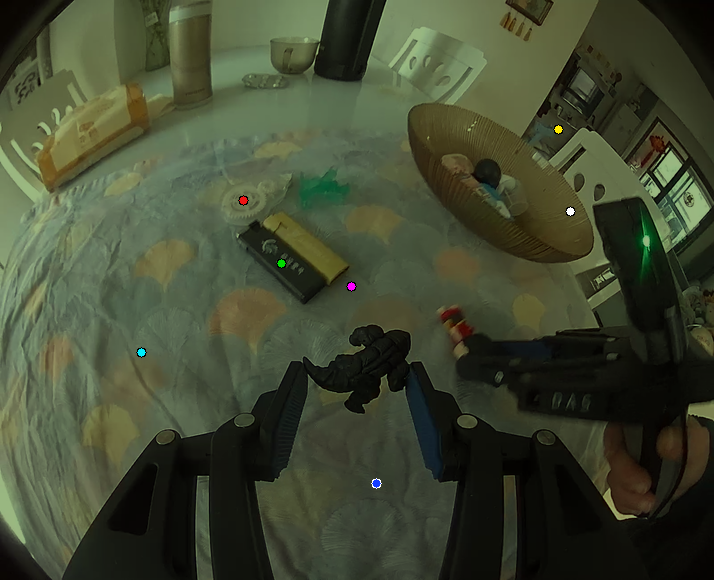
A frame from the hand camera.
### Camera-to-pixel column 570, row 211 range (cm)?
About 27.3 cm

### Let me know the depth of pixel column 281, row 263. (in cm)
About 19.5 cm

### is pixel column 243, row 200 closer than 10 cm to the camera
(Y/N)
N

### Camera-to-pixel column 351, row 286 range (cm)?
About 21.1 cm

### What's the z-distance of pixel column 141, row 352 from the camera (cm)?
About 15.0 cm

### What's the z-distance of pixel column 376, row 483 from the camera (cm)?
About 14.8 cm

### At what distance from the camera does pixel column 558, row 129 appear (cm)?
About 260.0 cm

